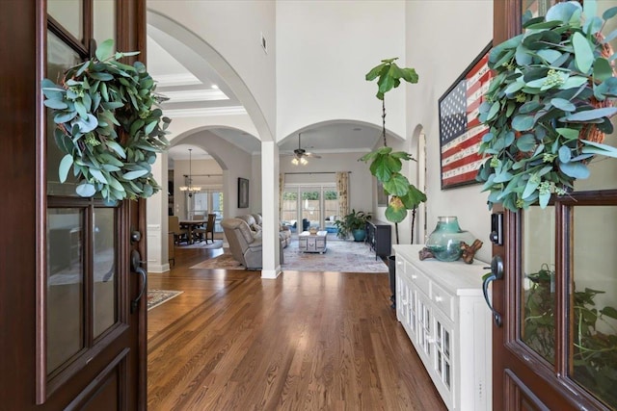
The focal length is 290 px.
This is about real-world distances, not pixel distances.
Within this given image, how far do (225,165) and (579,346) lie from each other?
858 cm

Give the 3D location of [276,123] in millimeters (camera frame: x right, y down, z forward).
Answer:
(-576, -1461, 5137)

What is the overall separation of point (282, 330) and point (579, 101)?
286cm

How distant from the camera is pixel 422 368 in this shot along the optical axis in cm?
222

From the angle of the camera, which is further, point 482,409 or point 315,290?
point 315,290

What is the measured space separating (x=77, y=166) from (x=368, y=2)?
547 cm

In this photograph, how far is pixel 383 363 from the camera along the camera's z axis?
2.30 metres

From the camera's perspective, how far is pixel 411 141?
438 cm

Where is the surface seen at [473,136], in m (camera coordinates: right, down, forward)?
(1.32, -0.55, 2.30)

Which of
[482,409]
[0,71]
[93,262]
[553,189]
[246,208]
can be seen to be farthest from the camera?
[246,208]

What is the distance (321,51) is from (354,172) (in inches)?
217

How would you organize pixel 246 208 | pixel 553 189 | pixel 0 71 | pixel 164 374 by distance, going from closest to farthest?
pixel 0 71, pixel 553 189, pixel 164 374, pixel 246 208

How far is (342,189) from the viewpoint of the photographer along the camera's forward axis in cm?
1005

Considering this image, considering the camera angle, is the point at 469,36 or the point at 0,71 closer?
the point at 0,71

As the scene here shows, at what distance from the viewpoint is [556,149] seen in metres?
0.66

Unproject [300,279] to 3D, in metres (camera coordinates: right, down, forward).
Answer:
(-0.14, 1.26, 4.89)

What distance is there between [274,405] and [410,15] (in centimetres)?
520

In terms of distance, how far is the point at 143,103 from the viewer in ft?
3.20

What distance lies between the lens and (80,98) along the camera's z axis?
0.74 metres

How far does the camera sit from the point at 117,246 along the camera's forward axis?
1066 mm

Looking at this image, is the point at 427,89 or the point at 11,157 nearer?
the point at 11,157

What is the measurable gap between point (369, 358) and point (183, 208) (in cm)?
1092

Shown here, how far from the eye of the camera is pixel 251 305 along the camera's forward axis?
3.65 metres
